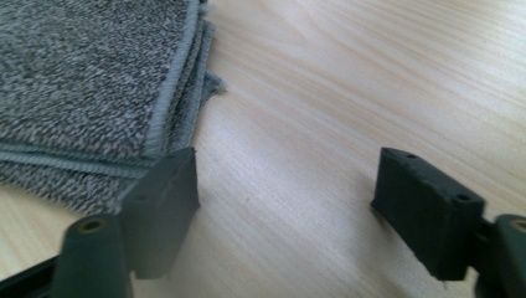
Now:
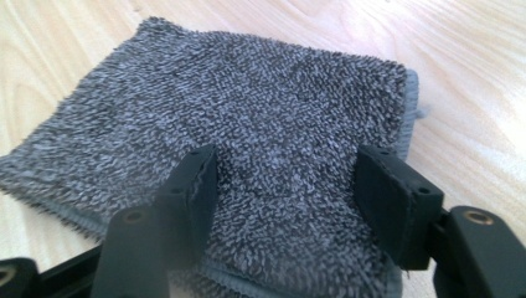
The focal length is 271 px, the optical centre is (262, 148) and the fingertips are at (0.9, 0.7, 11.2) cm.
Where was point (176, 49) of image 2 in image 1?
out of view
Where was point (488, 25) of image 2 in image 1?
out of view
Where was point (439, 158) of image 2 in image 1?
[245, 56]
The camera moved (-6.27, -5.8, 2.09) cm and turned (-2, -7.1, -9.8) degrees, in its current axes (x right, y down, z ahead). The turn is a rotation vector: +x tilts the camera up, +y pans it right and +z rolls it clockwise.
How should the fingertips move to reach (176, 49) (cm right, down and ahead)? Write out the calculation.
In image 1: out of view, so can't triangulate
Depth ≈ 12.6 cm
Right of the camera = (x - centre x) · depth / focal length = (176 - 262) · 12.6 / 271 = -4.0 cm
Down from the camera = (y - centre y) · depth / focal length = (49 - 148) · 12.6 / 271 = -4.6 cm
From the fingertips = (right, down, depth) - fingertips = (-4.0, -4.6, 12.6) - (0.9, 0.7, 11.2) = (-4.9, -5.3, 1.4) cm
Between the fingers? no
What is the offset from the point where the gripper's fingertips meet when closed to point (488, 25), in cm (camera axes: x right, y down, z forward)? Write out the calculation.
In image 1: out of view, so can't triangulate
Depth ≈ 15.9 cm
Right of the camera ≈ 13.4 cm
Down from the camera ≈ -7.3 cm
From the fingertips = (right, down, depth) - fingertips = (13.4, -7.3, 15.9) - (0.9, 0.7, 11.2) = (12.5, -8.0, 4.7) cm
Between the fingers? no
